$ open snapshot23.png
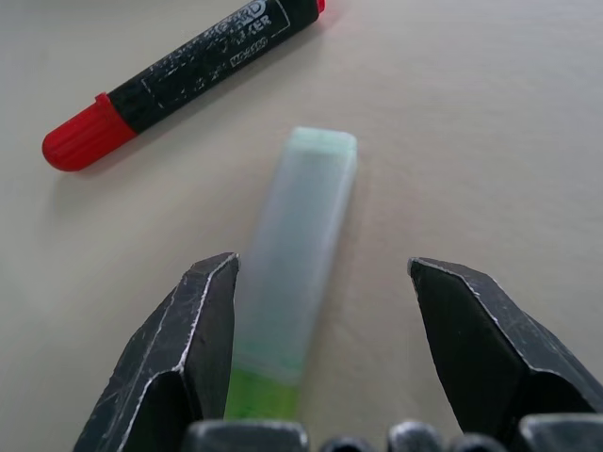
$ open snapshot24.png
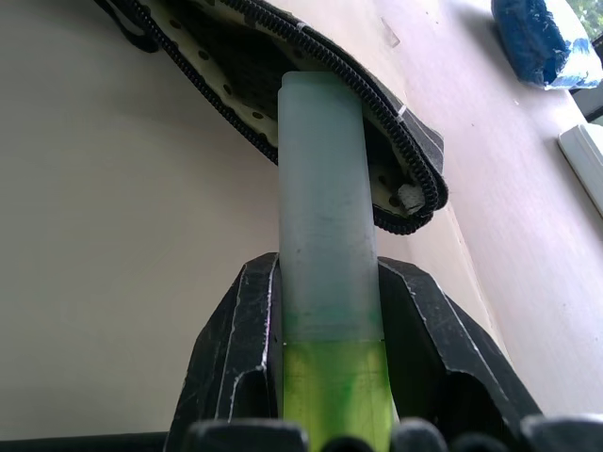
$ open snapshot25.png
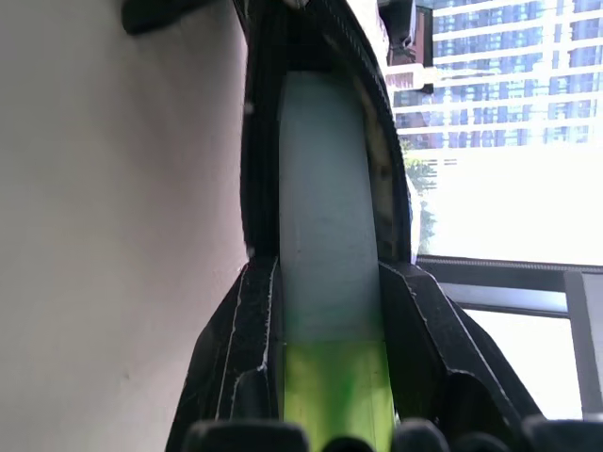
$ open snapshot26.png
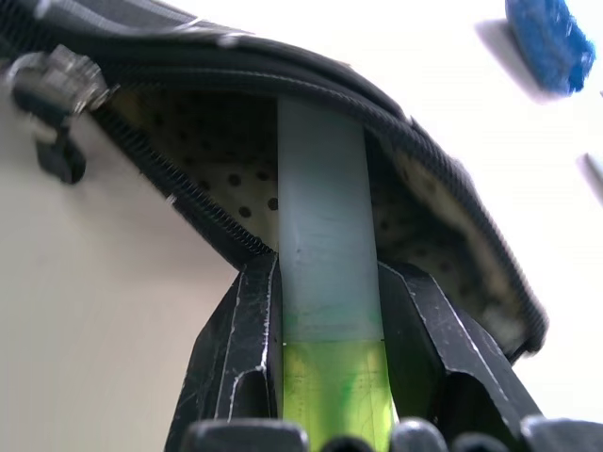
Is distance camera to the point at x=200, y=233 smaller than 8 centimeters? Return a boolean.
false
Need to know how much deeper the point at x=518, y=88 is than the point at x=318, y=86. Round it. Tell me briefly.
My estimate is 22 centimeters.
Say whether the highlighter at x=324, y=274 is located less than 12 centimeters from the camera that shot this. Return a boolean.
true
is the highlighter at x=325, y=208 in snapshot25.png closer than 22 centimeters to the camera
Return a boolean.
true
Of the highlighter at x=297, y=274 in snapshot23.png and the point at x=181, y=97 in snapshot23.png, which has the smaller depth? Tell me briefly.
The highlighter at x=297, y=274 in snapshot23.png is closest.
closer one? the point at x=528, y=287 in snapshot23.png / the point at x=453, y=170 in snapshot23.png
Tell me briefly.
It looks like the point at x=528, y=287 in snapshot23.png is nearer.
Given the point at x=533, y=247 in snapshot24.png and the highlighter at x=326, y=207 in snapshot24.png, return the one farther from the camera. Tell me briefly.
My answer is the point at x=533, y=247 in snapshot24.png.
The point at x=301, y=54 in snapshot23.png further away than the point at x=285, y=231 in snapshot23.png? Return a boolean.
true
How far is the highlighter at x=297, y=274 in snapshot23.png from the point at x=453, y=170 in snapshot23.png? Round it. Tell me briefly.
Around 6 centimeters.
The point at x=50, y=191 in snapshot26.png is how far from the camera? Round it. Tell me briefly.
It's roughly 13 centimeters from the lens.
